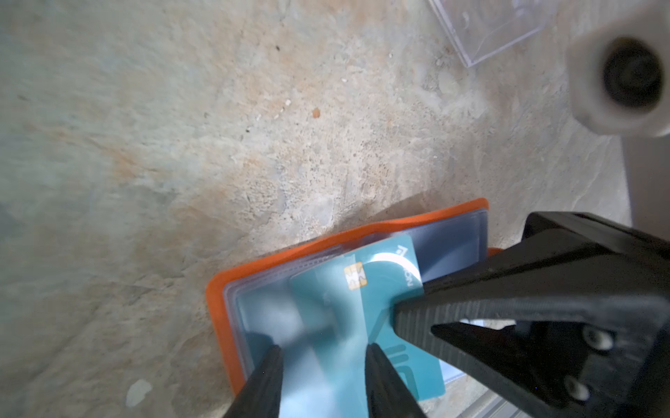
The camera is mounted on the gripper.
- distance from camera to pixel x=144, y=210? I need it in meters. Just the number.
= 0.08
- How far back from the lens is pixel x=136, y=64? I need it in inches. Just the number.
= 3
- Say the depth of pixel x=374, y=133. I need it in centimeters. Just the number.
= 11
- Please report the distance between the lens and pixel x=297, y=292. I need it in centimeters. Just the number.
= 10
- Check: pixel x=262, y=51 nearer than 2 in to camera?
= No
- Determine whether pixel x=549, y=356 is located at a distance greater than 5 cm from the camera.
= Yes
